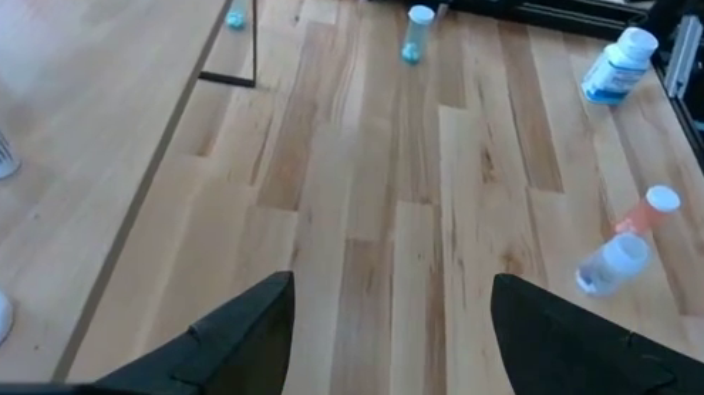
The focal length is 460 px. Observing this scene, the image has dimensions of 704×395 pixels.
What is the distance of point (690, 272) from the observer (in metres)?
0.435

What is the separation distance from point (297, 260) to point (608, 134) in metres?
0.402

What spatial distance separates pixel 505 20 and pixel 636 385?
0.678m

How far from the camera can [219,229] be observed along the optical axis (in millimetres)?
391

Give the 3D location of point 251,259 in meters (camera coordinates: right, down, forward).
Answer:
(-0.083, 0.051, 0.379)

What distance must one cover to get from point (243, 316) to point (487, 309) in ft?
1.110

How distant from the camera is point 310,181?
1.428 feet

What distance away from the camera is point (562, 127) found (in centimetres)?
53.4

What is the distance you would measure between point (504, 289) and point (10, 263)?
0.680 feet

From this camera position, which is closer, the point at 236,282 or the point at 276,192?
the point at 236,282

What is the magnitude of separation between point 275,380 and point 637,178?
533mm

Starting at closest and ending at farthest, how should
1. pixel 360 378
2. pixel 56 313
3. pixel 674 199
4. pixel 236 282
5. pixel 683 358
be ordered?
pixel 683 358 → pixel 56 313 → pixel 360 378 → pixel 236 282 → pixel 674 199

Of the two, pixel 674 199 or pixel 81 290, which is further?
pixel 674 199

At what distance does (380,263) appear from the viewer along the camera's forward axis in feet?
1.292

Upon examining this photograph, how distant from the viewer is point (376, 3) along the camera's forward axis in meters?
0.631

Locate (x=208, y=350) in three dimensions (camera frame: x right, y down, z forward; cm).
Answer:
(-2.1, 2.2, 6.7)

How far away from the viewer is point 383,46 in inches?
22.67

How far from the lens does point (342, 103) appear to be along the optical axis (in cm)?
50.6

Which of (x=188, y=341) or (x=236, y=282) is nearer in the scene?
(x=188, y=341)

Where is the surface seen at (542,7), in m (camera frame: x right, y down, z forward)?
(0.269, -0.268, 0.652)

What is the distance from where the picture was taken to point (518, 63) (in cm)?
59.7

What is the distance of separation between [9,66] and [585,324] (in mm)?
318

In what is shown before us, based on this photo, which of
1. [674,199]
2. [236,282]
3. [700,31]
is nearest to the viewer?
[236,282]
